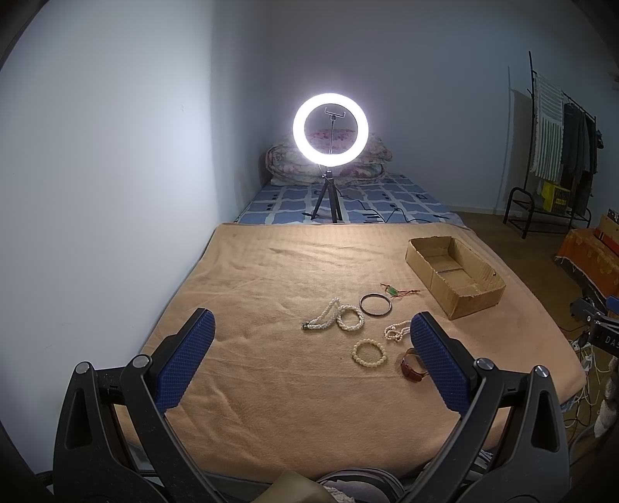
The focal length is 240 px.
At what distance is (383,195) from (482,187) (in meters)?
1.429

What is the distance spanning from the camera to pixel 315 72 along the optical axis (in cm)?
144.0

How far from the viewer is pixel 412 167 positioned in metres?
1.788

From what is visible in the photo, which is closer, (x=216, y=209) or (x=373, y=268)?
(x=373, y=268)

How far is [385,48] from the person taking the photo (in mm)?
1299

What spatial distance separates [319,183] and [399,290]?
986 mm

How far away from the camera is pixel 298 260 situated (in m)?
0.650

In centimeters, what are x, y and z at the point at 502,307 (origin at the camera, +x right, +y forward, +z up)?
(47.3, 43.0, -15.2)

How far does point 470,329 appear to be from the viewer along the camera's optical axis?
39.1cm

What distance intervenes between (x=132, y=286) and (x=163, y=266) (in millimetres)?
117

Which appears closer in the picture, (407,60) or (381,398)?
(381,398)

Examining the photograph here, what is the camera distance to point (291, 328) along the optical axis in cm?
43.6

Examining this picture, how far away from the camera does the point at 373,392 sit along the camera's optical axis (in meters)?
0.311

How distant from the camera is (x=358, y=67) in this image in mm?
1402

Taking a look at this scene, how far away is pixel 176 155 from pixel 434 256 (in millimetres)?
767

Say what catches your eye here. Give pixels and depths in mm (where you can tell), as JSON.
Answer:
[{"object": "brown watch", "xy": [409, 370], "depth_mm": 327}, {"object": "blanket", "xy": [270, 271], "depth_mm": 605}, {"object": "bright lamp", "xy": [331, 129]}, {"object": "dark ring", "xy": [375, 305]}, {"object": "bead bracelet", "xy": [369, 352]}]

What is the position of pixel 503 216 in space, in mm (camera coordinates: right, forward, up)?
(1980, 1840, 290)

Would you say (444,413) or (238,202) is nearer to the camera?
(444,413)
